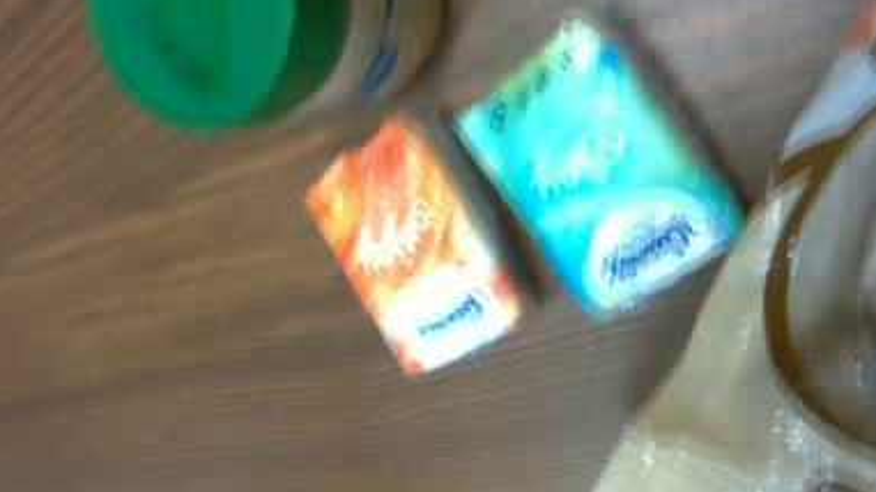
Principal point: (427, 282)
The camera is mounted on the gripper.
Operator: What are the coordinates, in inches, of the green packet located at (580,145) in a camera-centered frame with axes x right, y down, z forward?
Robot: (1.6, -1.4, 8.0)
